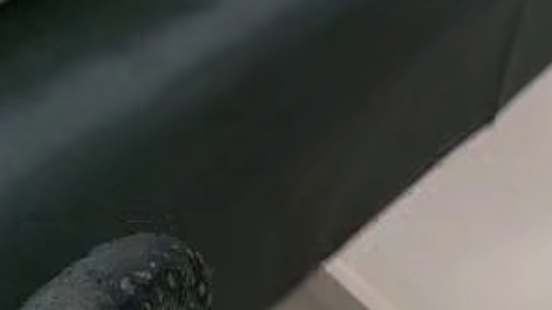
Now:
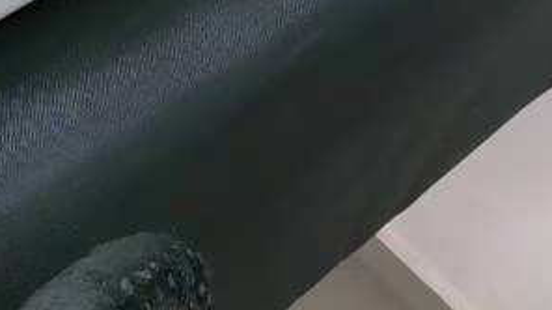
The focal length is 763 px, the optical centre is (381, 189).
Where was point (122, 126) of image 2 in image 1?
out of view
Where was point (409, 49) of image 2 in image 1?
[314, 92]
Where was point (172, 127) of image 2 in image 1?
[54, 178]
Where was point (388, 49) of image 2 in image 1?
[291, 92]
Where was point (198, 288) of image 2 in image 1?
on the gripper
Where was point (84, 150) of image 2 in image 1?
out of view
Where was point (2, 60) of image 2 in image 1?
out of view
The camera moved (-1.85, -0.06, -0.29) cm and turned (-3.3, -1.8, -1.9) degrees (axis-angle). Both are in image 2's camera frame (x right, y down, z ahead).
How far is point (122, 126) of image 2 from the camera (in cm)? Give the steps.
Same point in image 1: out of view, so can't triangulate
Depth ~ 16.0 cm
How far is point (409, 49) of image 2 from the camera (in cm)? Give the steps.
Same point in image 1: (314, 92)
Lens distortion: small
With the camera's turn undone = (314, 92) rotated by (3.3, 1.8, 1.9) degrees = (342, 45)
Disparity in x = 342 - 409 = -67 px
Pixels from centre = 342 - 381 = -39 px
Depth = (focal length * move right - pixels from centre * move ahead) / disparity = (763 * (-1.85) - (-39) * (-0.29)) / (-67) = (-1411.55 - 11.31) / (-67) = -1422.86 / (-67) = 21.2 cm
